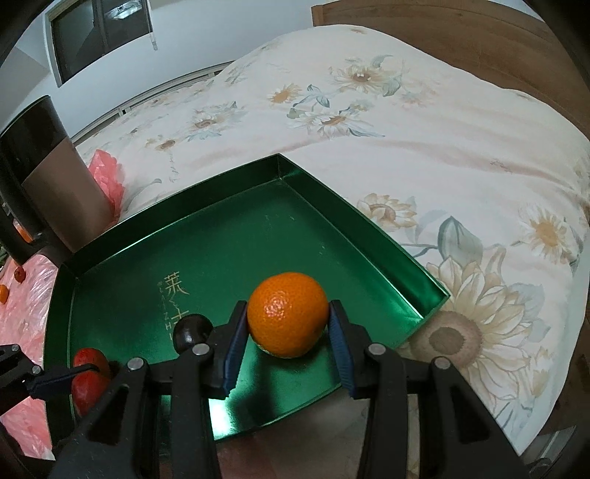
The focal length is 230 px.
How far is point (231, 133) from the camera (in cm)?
35.4
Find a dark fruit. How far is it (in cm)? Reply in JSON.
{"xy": [193, 330], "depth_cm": 11.6}
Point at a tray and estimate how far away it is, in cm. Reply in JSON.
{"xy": [332, 217], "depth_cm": 19.2}
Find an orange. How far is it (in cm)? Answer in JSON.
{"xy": [288, 315], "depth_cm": 9.7}
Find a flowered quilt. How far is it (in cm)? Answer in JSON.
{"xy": [406, 129], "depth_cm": 28.2}
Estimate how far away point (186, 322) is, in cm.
11.9
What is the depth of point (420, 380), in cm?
6.0
